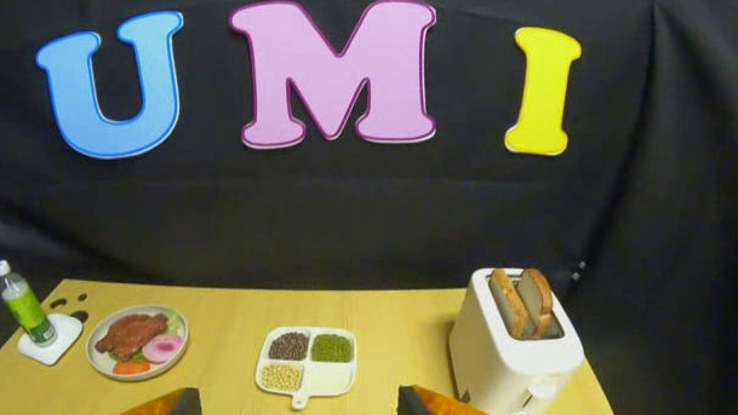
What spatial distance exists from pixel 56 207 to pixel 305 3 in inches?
29.13

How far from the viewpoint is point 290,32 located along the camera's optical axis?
0.62 m

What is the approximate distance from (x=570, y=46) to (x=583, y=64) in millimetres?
55

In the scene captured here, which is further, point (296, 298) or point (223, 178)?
point (296, 298)

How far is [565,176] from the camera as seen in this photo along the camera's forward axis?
79.9 centimetres

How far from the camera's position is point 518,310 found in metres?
0.45

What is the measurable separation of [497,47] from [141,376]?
0.91 metres

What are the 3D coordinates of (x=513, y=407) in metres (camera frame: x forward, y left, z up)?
(0.408, -0.190, -0.271)

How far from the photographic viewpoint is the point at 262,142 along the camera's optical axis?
70.9cm

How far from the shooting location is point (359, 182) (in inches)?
30.13

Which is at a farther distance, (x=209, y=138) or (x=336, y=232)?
(x=336, y=232)

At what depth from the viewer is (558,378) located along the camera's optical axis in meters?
0.38

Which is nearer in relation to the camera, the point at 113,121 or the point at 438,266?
the point at 113,121

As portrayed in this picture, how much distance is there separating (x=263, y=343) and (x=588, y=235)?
794 millimetres

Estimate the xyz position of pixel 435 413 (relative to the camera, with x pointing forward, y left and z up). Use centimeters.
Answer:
(11.8, -2.6, -7.9)

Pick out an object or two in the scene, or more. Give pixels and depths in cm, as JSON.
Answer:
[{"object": "white divided tray", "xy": [307, 363], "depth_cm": 57.7}, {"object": "green bottle", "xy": [26, 303], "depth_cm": 50.5}, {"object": "white toaster", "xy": [513, 352], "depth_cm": 40.4}, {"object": "small white coaster", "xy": [52, 352], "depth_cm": 52.8}]

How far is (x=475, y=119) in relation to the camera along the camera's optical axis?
28.63 inches

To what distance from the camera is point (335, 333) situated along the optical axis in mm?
657
